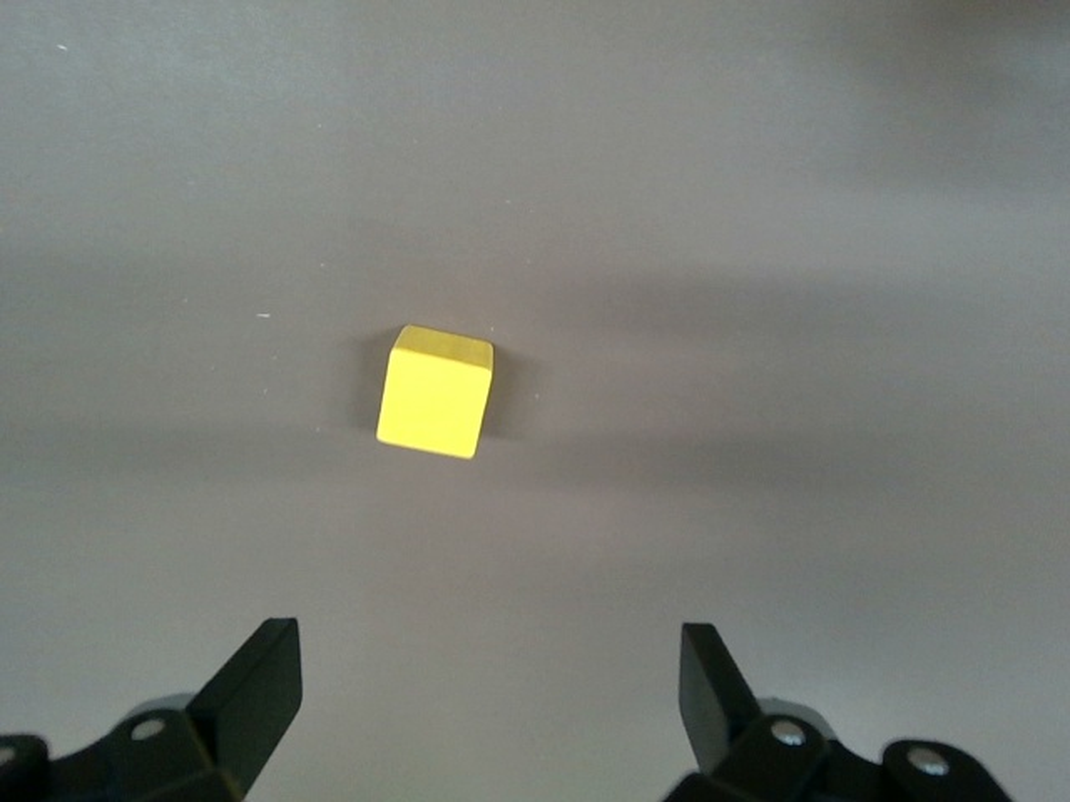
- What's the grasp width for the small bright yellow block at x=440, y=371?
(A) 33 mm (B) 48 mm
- (B)
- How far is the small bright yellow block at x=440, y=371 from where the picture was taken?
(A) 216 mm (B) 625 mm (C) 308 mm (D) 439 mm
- (C)
